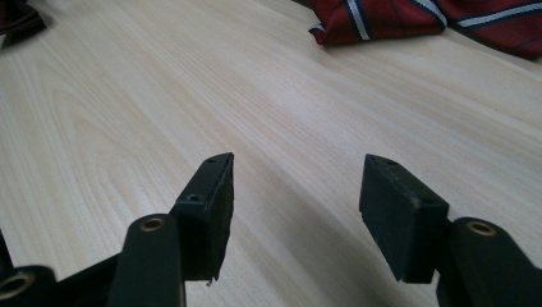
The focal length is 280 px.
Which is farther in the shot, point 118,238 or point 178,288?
point 118,238

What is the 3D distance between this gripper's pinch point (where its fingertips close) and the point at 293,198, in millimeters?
27

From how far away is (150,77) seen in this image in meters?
0.189

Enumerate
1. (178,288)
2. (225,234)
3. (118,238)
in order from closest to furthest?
(178,288)
(225,234)
(118,238)

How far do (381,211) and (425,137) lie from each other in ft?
0.227

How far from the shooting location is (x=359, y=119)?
0.468 feet

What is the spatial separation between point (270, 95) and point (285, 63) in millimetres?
24

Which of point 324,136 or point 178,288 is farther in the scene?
point 324,136

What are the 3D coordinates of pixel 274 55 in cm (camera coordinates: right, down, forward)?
(0.2, -6.1, 17.3)

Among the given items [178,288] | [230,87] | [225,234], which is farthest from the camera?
[230,87]

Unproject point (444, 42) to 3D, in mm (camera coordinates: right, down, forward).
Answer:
(94, -60, 150)

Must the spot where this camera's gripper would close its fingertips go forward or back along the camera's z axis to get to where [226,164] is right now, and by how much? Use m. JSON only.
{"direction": "back", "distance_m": 0.018}

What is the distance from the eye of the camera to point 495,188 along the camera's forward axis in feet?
0.381

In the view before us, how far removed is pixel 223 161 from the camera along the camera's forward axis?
9.5 cm

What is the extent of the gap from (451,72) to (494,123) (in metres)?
0.033

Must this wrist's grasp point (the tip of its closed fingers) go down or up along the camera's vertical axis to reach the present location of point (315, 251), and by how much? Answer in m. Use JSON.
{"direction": "down", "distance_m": 0.037}

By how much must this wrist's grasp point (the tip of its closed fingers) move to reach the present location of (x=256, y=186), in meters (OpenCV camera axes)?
(-0.016, 0.010, 0.028)

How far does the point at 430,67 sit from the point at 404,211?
11.0 cm

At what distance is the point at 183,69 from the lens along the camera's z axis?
0.607 ft

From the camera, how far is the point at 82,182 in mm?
165

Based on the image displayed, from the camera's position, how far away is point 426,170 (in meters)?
0.125

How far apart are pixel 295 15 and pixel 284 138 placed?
0.090 meters

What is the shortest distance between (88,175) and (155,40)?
107 millimetres

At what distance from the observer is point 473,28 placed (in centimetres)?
14.2

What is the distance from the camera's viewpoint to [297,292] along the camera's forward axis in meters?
0.117

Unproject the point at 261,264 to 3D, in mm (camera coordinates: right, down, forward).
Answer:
(-4, 50, 125)

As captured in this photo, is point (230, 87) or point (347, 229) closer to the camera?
point (347, 229)
